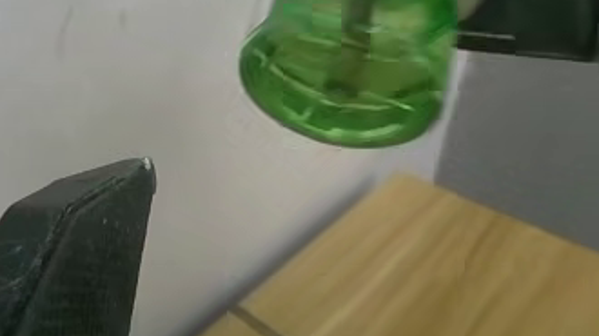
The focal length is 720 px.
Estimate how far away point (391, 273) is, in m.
0.440
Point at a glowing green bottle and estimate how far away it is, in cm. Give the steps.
Position in the image: (347, 55)
Endpoints: (262, 0), (448, 62)
Apparent size = √((448 - 262)² + (62 - 0)²) = 196 px
Actual size ≈ 3.5 cm
Distance from the camera = focal length · actual size / apparent size = 720 · 3.5 / 196 = 12.9 cm
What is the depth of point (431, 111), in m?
0.128
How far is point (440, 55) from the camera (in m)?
0.127
